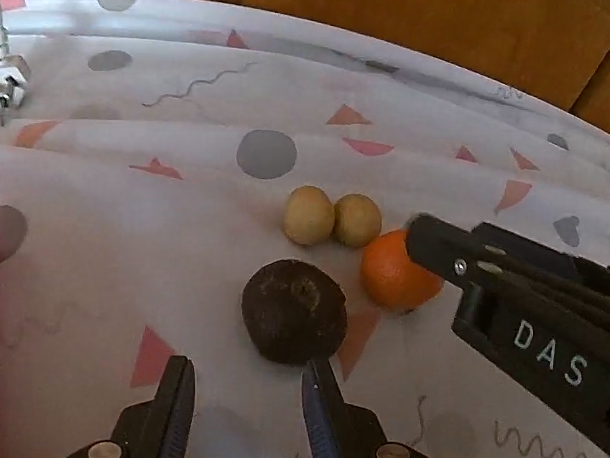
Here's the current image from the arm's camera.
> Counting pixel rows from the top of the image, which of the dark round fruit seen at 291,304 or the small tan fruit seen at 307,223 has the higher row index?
The dark round fruit.
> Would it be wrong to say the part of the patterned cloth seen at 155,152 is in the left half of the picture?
No.
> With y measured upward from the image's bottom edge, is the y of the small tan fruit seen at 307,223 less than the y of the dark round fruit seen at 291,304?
No.
